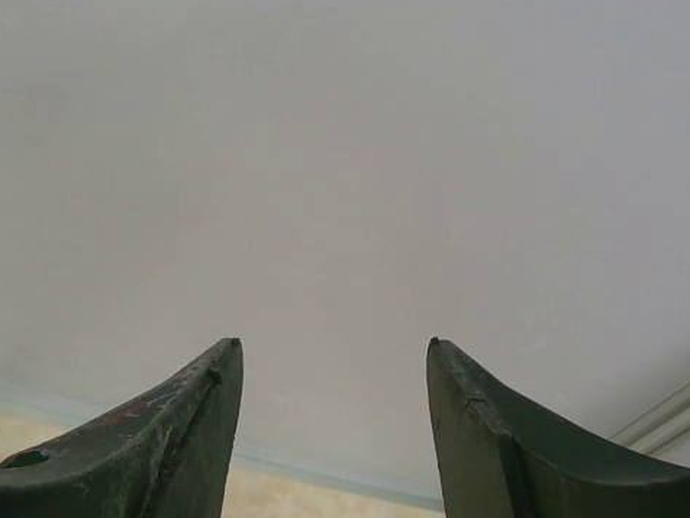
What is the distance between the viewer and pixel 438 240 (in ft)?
1.424

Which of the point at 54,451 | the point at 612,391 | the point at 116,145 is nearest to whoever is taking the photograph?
the point at 54,451

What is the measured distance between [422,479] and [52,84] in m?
0.553

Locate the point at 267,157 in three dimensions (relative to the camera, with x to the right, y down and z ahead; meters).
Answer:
(-0.052, -0.068, 0.385)

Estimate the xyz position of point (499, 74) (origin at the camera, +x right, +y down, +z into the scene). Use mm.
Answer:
(95, -113, 349)

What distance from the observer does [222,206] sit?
1.346 feet

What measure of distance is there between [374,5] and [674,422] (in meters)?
0.499

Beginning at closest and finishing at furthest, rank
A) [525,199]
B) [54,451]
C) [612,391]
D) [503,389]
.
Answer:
1. [54,451]
2. [503,389]
3. [525,199]
4. [612,391]

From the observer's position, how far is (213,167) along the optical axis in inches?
15.32

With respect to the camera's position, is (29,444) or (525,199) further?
(29,444)

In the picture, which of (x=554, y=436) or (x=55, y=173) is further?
(x=55, y=173)

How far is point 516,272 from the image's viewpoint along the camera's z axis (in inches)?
18.00

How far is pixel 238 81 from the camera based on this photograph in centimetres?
35.0

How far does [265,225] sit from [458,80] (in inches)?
6.70

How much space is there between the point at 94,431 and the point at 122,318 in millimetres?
427

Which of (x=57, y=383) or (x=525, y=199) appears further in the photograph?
(x=57, y=383)

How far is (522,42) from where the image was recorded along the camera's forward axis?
1.102ft

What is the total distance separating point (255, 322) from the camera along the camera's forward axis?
0.491m

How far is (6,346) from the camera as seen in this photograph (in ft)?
1.644

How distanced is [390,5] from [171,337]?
32.9cm

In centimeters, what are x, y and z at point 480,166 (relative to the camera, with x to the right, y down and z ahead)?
(9.3, -6.4, 39.2)

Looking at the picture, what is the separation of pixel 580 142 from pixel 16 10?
1.161ft

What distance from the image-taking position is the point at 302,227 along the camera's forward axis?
42.4cm
